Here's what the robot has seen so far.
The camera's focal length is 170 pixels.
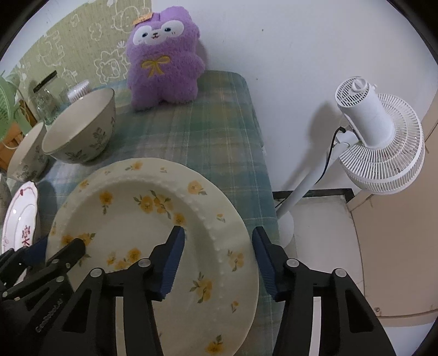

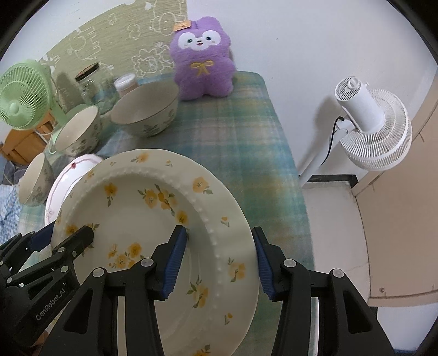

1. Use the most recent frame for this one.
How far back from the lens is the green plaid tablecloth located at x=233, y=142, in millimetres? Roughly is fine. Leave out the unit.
263
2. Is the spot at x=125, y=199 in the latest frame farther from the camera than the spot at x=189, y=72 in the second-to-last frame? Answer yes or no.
no
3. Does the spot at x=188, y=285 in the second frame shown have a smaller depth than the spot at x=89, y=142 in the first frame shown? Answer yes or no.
yes
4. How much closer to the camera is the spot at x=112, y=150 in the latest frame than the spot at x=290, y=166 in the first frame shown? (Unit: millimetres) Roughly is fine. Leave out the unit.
394
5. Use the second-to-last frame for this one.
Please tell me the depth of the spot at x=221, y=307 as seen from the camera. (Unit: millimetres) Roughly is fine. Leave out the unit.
89
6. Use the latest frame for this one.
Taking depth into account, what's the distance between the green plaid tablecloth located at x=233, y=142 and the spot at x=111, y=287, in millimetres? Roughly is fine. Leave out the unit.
248
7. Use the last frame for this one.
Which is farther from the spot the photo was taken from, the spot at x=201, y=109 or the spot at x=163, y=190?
spot at x=201, y=109
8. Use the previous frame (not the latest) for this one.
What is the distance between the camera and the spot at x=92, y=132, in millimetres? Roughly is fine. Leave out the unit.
139
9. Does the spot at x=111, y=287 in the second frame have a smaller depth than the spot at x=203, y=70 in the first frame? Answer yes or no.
yes
